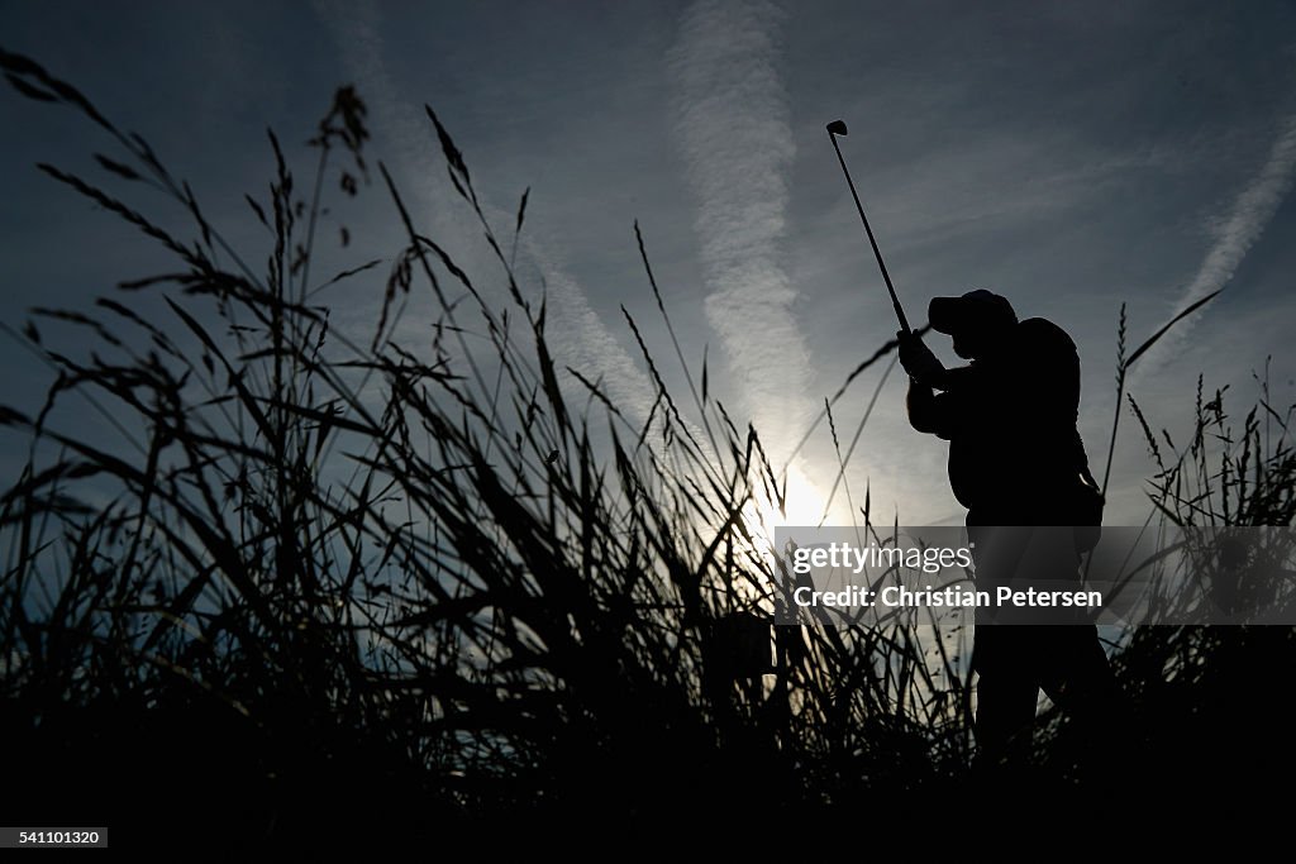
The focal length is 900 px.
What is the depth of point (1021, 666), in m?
2.471
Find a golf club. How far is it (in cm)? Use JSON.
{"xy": [896, 302], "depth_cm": 320.2}
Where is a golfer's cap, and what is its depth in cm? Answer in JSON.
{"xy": [970, 311], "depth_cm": 295.6}
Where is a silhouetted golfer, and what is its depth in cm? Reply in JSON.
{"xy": [1015, 499], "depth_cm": 268.9}
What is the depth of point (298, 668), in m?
1.346
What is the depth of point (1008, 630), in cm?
248.7
